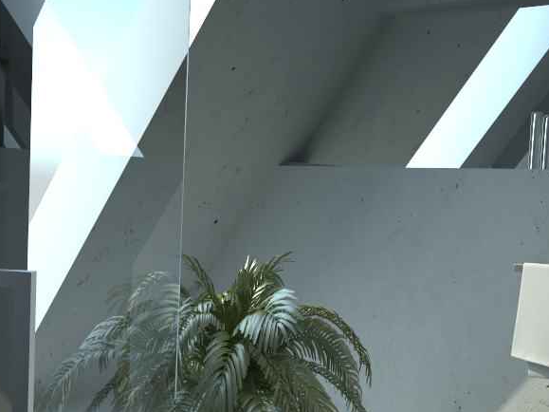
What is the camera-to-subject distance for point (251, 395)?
8.41 feet

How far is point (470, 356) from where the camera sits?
3.43 m

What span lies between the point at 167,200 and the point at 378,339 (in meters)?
2.40

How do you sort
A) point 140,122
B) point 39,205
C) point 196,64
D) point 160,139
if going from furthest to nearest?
point 196,64
point 160,139
point 140,122
point 39,205

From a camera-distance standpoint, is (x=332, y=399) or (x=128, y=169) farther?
(x=332, y=399)

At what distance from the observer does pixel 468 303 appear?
344cm

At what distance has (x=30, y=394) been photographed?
2.20 ft

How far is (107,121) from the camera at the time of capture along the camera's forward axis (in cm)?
104

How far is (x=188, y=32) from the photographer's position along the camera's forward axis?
1631 millimetres

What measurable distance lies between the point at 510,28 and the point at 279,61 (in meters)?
0.96

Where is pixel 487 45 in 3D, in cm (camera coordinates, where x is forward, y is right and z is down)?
(355, 89, -67)

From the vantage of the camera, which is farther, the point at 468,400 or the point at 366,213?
the point at 366,213

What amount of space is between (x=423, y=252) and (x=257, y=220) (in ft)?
3.01

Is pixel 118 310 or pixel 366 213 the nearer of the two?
pixel 118 310

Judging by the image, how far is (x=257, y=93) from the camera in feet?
11.8

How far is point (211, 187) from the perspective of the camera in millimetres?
3835

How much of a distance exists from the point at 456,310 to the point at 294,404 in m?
1.19

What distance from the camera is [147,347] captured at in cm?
134

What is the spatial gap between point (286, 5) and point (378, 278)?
1.23 m

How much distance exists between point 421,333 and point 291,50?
131cm

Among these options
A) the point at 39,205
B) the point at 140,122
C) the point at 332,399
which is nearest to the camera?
the point at 39,205

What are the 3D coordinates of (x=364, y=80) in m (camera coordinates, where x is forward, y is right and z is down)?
(3.92, 0.42, -0.58)

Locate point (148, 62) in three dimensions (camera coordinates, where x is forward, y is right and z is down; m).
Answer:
(1.27, -0.19, -0.21)
